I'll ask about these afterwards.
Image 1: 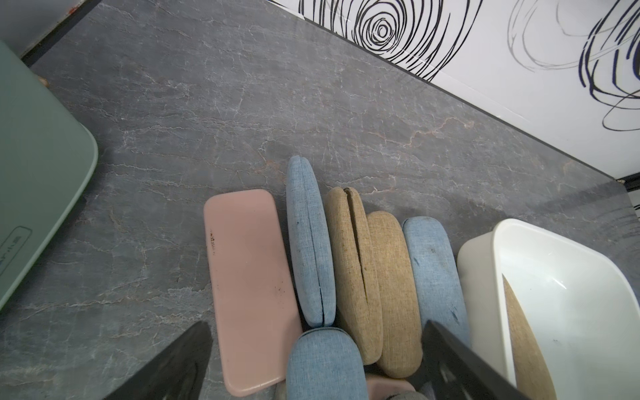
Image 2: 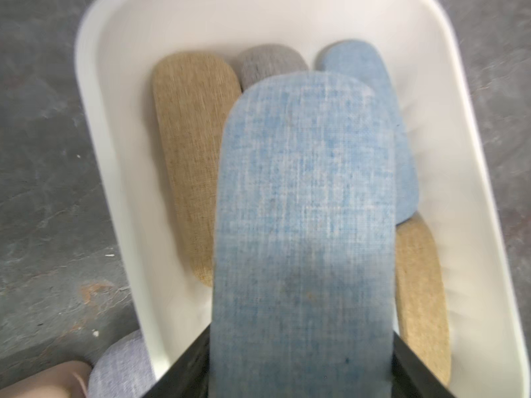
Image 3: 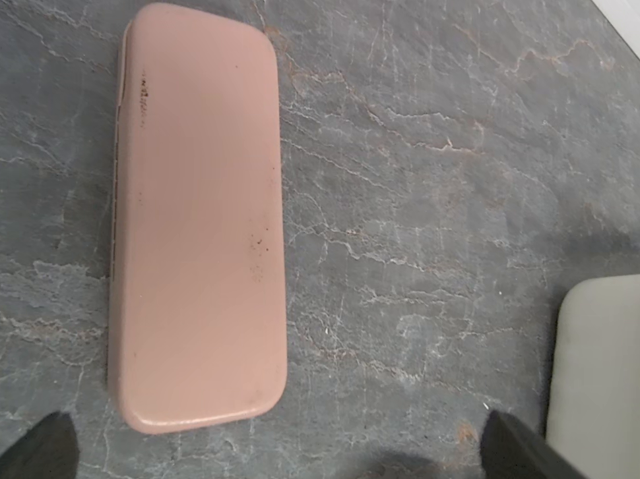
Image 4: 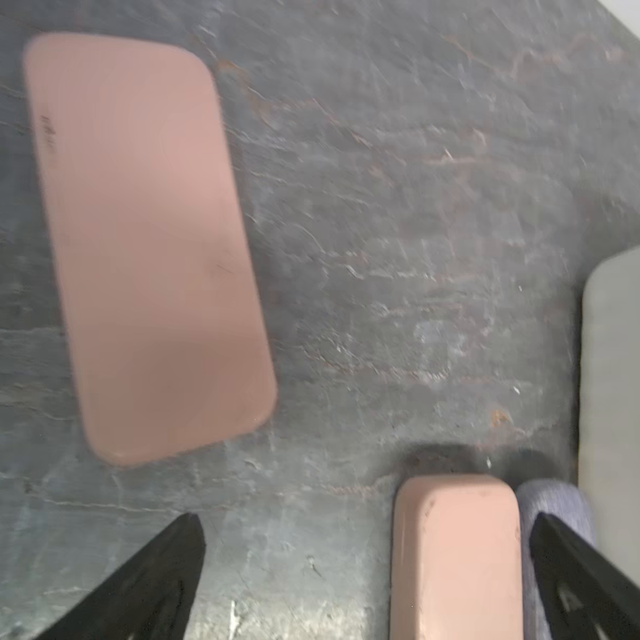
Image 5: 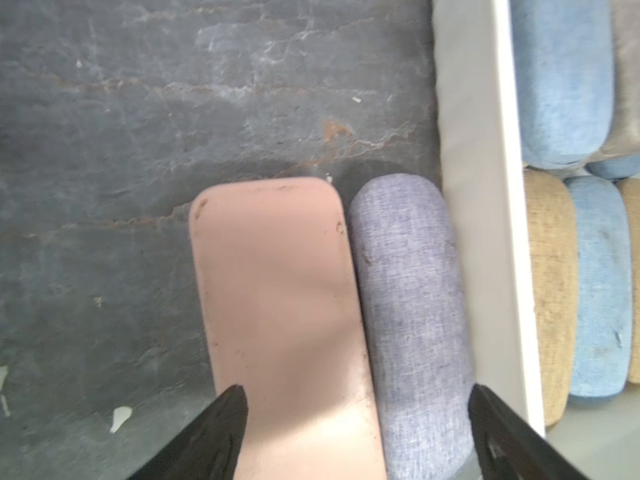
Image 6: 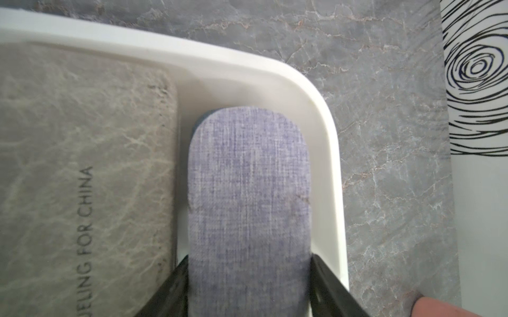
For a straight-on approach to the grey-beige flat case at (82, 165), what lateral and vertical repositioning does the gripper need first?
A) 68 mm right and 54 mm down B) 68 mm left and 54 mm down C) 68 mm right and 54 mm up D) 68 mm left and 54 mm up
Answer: D
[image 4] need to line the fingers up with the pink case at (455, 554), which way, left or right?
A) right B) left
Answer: A
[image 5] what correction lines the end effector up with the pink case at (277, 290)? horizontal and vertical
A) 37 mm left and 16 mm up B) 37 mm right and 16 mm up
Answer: A
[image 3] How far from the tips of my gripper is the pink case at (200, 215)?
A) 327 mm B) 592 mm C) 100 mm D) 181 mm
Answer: C
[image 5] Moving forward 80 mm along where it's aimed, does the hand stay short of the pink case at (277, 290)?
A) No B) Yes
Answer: A
